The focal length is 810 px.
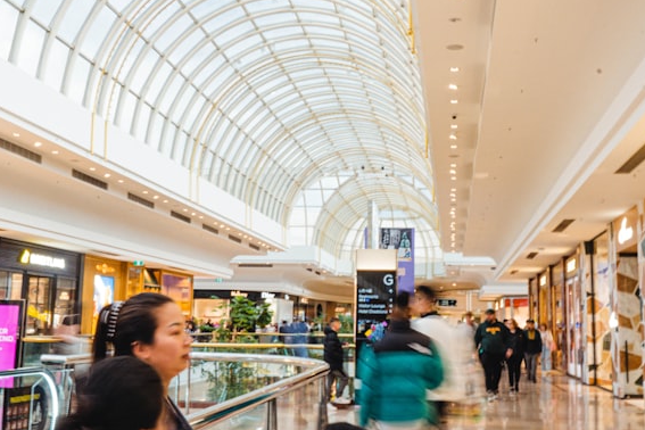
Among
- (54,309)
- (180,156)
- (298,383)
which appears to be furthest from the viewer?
(180,156)

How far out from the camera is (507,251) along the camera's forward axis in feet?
114

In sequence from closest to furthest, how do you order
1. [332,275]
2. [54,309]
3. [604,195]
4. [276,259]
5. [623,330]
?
[604,195], [623,330], [54,309], [276,259], [332,275]

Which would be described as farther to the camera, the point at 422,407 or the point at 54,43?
the point at 54,43

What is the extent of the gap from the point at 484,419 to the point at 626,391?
6.54m

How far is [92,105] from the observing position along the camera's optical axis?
72.5ft

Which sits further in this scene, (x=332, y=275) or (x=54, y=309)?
(x=332, y=275)

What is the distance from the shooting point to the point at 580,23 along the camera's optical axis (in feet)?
31.7

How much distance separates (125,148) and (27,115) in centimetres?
553

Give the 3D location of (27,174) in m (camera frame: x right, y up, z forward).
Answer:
(-7.36, 1.01, 20.36)

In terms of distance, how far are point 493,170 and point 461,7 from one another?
9.46 m

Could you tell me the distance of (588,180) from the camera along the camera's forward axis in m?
14.0

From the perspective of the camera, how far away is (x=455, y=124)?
15915 mm

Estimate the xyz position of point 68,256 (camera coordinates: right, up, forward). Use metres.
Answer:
(-8.36, -1.36, 26.94)

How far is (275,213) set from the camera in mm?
47057

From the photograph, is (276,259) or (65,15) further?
(276,259)

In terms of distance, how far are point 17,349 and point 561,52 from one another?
1254 cm

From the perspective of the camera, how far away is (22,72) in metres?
17.2

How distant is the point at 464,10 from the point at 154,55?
17.4 m

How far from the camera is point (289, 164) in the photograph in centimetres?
4523

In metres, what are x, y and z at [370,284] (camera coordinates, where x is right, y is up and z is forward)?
(1.19, -1.74, 20.41)

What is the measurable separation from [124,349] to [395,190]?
58.3 meters

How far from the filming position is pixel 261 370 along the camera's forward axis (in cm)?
891
